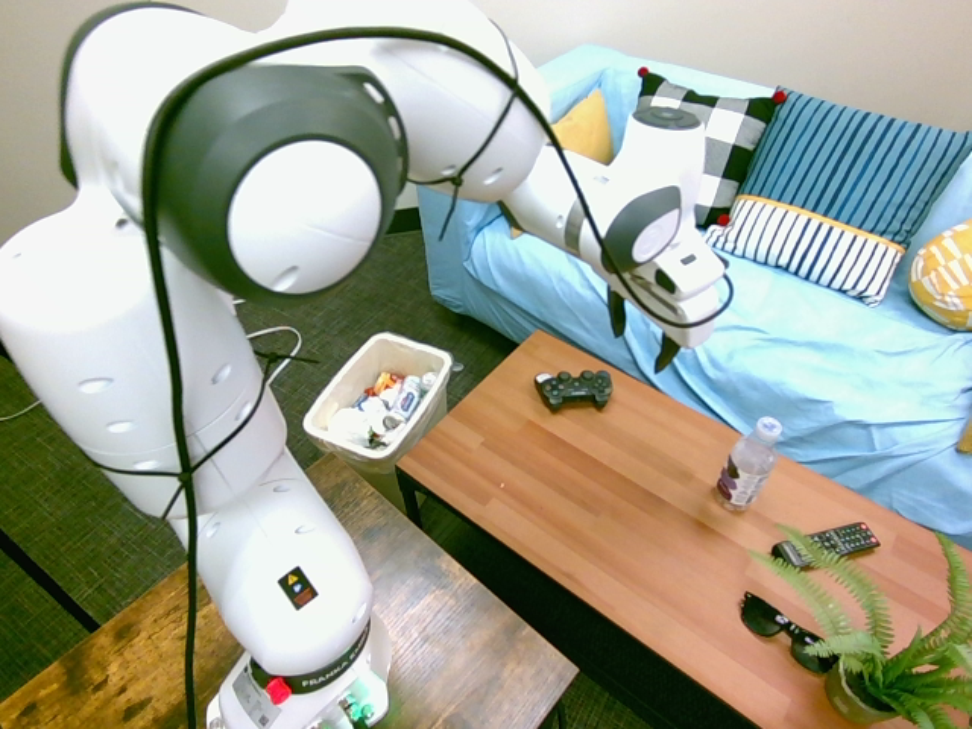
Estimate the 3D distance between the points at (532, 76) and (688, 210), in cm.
31.3
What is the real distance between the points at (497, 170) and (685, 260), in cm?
34.1
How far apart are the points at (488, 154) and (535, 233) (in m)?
0.267
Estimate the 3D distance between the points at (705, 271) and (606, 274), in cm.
16.8
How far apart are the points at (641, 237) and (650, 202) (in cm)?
3.3
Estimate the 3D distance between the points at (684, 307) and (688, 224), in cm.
9.2
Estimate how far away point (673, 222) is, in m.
0.588
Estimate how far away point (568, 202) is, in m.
0.582
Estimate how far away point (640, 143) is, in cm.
56.8
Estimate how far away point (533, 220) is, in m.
0.621
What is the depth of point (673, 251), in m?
0.657
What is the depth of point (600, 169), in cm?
58.7
